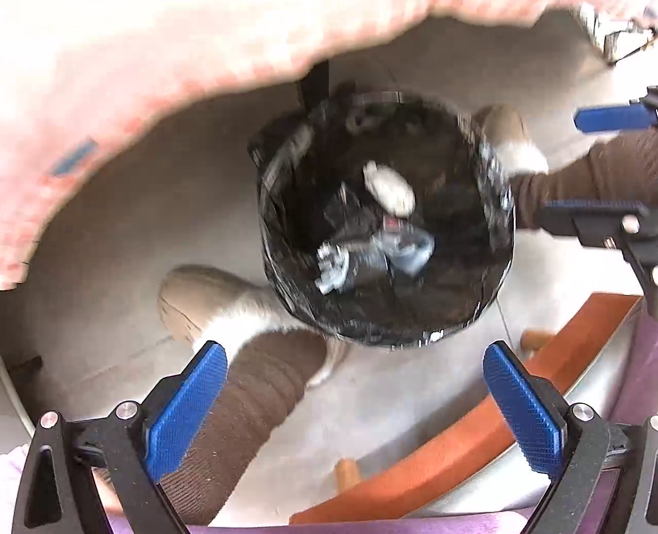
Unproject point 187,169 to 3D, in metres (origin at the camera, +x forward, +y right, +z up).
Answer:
(0.417, -0.208, 0.140)

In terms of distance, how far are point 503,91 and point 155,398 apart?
0.65m

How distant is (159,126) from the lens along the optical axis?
40.8 cm

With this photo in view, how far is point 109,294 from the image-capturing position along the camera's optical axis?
0.41m

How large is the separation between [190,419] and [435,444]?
302mm

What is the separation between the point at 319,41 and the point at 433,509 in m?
0.33

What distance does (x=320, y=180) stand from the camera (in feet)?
1.14

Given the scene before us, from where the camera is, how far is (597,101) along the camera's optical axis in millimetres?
502

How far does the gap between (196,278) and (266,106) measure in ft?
0.89

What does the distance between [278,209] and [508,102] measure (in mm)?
498

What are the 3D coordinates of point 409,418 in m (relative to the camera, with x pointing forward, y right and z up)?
(0.463, 0.126, -0.247)

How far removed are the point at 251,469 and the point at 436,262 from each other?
443 mm

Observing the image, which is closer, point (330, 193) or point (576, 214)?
point (576, 214)

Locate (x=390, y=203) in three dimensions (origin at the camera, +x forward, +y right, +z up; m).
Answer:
(0.391, 0.077, 0.081)

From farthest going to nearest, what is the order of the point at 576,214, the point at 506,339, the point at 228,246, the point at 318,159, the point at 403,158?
the point at 506,339
the point at 228,246
the point at 403,158
the point at 318,159
the point at 576,214

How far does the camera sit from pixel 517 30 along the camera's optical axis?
1.530 feet

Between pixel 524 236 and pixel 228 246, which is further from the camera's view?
pixel 524 236

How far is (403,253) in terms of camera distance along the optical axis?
38.9cm

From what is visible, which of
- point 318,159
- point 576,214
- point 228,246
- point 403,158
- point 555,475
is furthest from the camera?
point 228,246

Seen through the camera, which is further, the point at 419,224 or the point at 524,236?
the point at 524,236

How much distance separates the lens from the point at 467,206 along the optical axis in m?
0.33

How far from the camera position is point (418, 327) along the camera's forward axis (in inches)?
11.43

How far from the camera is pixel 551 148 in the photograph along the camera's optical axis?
47.8 centimetres
